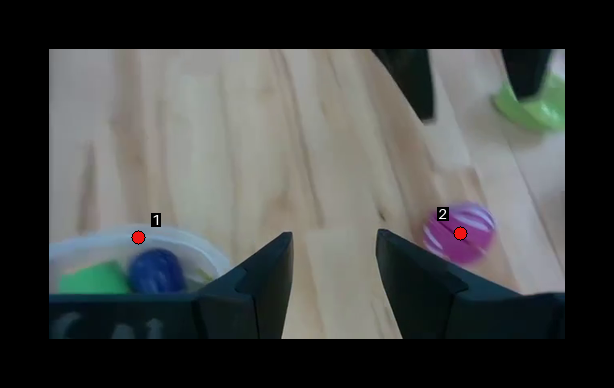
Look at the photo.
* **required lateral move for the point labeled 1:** left
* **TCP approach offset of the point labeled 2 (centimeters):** 7.2
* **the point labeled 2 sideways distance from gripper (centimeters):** 9.9 right
